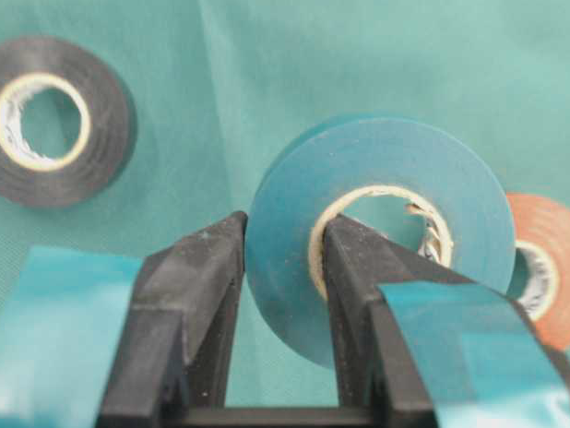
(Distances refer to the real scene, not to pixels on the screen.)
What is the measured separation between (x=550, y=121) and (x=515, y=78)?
0.080 ft

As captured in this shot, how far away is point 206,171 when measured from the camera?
256mm

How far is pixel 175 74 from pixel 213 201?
5.7cm

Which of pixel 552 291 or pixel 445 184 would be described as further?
pixel 552 291

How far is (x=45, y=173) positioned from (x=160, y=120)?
52 millimetres

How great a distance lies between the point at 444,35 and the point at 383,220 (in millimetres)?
84

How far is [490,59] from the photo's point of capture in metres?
0.255

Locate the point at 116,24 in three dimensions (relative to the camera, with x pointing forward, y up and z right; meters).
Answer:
(0.247, 0.079, -0.070)

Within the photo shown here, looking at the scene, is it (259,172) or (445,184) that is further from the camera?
(259,172)

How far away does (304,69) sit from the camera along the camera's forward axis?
25.3 cm

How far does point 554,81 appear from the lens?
10.13 inches

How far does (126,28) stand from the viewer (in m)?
0.247

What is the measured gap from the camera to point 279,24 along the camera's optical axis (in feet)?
0.820

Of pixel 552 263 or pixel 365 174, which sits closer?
pixel 365 174

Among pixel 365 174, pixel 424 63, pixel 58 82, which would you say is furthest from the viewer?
pixel 424 63

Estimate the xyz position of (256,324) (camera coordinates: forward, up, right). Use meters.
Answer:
(0.265, -0.049, -0.012)

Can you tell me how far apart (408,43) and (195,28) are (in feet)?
0.298

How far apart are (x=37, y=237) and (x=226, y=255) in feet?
0.561

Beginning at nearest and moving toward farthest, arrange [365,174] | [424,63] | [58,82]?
[365,174] < [58,82] < [424,63]

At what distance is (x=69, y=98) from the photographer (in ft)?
0.815

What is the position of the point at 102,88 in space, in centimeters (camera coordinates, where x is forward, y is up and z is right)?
(23.2, 5.0, -7.2)

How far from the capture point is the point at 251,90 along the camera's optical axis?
0.253 metres

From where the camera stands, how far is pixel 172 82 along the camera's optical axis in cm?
25.1
